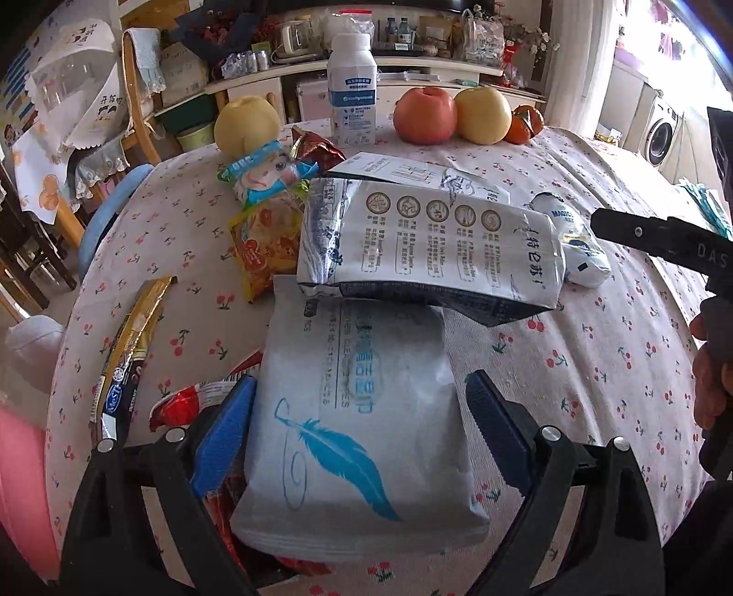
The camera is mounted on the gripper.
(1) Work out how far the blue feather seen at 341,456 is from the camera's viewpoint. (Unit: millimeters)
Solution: 84 mm
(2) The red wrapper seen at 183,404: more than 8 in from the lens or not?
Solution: no
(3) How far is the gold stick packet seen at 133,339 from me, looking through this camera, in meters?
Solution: 0.13 m
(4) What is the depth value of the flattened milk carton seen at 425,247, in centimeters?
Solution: 12 cm
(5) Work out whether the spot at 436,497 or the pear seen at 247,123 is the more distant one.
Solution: the pear seen at 247,123
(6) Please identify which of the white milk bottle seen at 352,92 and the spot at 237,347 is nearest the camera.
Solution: the spot at 237,347
